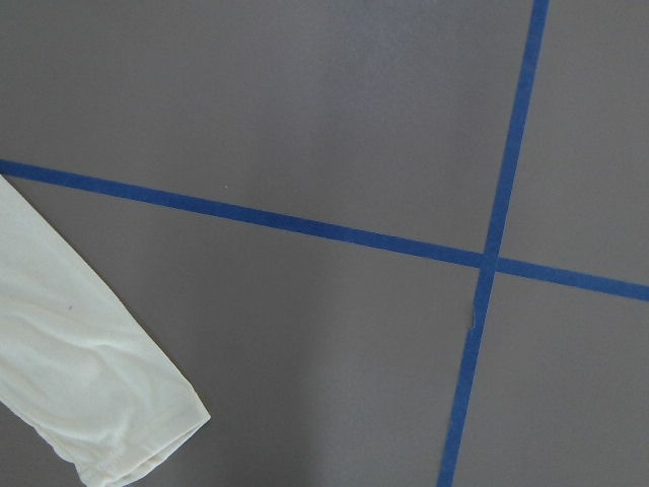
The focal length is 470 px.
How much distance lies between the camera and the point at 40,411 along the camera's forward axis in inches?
12.34

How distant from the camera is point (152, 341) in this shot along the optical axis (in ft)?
1.033

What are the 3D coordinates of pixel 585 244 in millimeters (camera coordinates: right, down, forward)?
(170, 1, 307)

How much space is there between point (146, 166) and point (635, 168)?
1.064ft

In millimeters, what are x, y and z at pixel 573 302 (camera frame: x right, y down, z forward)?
(162, 40, 307)

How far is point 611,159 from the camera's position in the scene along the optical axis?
1.008ft

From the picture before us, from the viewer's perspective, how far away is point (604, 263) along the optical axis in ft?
1.007

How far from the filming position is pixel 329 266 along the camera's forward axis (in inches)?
12.31

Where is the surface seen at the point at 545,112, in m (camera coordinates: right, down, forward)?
(0.144, -0.086, 0.309)

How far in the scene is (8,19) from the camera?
321 mm

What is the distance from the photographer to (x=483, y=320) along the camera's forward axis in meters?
0.309

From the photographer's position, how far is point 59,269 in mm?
317

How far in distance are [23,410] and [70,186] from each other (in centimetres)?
15.4

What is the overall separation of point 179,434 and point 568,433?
257 millimetres

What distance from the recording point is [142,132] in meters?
0.317

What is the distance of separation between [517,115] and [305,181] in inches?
5.77

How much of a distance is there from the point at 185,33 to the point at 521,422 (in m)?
0.343

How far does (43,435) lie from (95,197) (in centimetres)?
16.5
